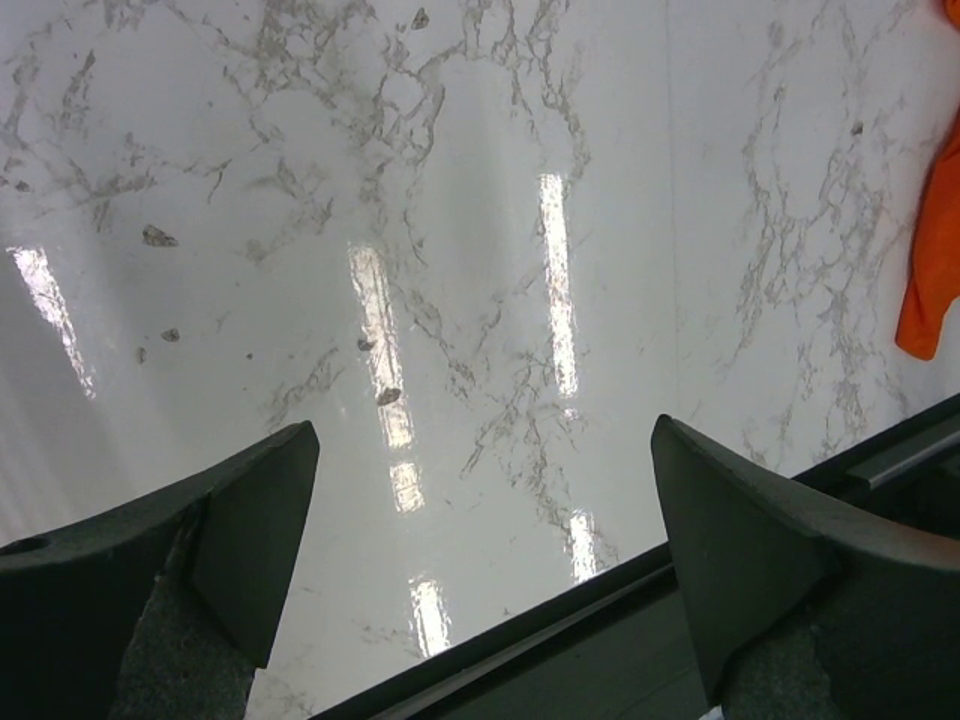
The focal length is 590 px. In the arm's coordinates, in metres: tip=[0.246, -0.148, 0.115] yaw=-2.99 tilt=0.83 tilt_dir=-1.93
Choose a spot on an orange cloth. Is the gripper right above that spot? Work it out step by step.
Orange cloth: at (935, 278)
Where the gripper would land: (362, 369)
Offset right in the picture ≈ 0.423 m
Offset up in the picture ≈ 0.028 m
Picture right, in the arm's axes = (cos(yaw), sin(yaw)) = (cos(-2.99), sin(-2.99)) = (-0.989, -0.151)
Picture up, in the arm's axes = (-sin(yaw), cos(yaw)) = (0.151, -0.989)
Move = offset right × picture right + offset up × picture up = 0.423 × (-0.989, -0.151) + 0.028 × (0.151, -0.989) = (-0.414, -0.092) m
New position = tip + move = (0.246, -0.148) + (-0.414, -0.092) = (-0.168, -0.240) m
Length of the move = √((-0.414)² + (-0.092)²) = 0.424 m
Lined up (within 0.02 m)? 0.424 ≥ 0.02, so no
